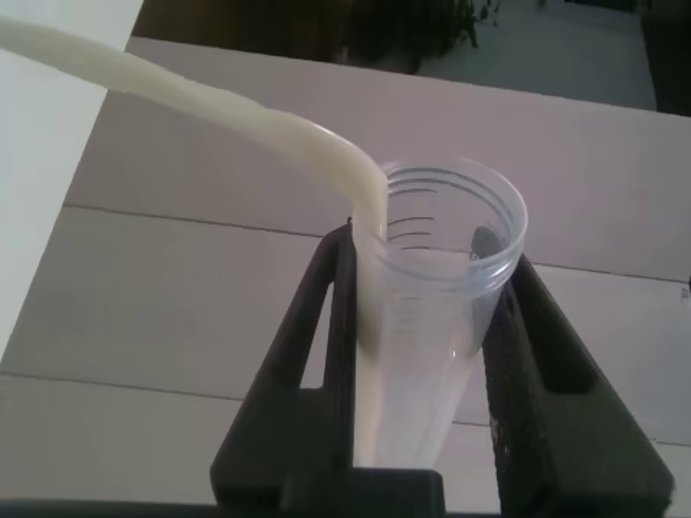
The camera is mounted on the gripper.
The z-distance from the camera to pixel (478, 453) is nine hundred six millimetres.
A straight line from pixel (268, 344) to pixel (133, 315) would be two hundred ninety-six millimetres long.
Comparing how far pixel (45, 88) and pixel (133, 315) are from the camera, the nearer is pixel (45, 88).
